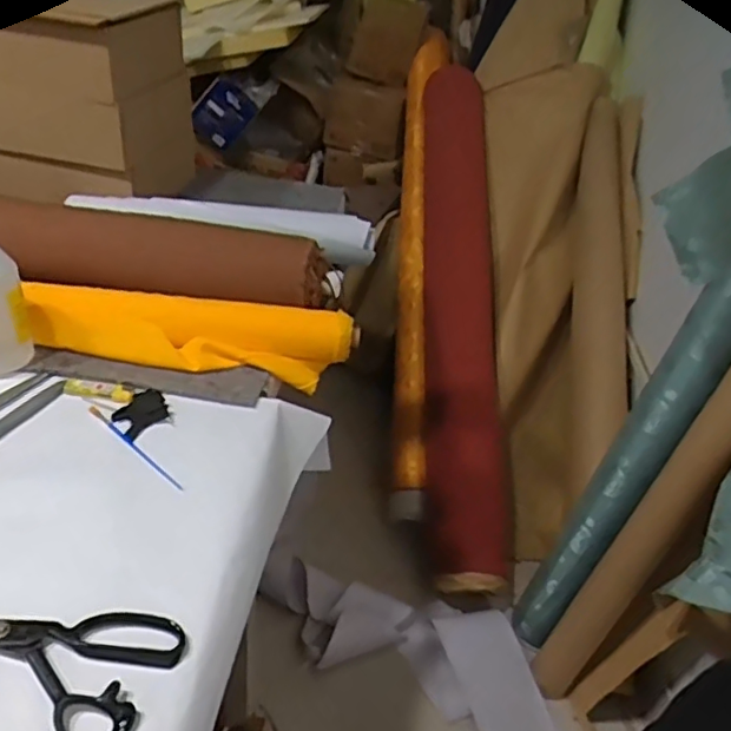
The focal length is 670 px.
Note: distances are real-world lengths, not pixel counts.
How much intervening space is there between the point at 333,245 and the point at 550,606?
2.588 ft

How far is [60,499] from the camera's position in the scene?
64.8 centimetres

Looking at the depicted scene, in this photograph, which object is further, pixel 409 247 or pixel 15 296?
pixel 409 247

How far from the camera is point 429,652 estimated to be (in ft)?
4.305

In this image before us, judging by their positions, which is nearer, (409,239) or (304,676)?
(304,676)

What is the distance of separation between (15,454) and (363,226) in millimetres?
592

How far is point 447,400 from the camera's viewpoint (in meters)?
1.680

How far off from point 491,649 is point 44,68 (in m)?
1.266

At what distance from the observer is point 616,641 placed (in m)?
1.220

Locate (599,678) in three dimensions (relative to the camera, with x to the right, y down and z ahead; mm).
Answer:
(429, 574, 1236)

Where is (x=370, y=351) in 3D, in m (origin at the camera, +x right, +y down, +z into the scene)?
(0.015, -0.039, 1.953)

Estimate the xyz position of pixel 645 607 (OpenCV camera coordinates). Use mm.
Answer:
(492, 425, 1182)

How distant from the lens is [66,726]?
0.475 meters

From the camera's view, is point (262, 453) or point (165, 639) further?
point (262, 453)

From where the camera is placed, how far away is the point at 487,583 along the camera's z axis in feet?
4.449

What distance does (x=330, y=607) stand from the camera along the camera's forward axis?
4.474ft

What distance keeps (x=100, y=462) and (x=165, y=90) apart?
31.04 inches

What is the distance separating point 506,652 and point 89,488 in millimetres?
948

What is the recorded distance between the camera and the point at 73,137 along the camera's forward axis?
3.443 feet

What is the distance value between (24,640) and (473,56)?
2.220 meters

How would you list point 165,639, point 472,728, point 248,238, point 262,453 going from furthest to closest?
point 472,728
point 248,238
point 262,453
point 165,639

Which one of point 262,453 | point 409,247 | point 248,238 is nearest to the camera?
point 262,453

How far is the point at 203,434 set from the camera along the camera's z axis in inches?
29.03
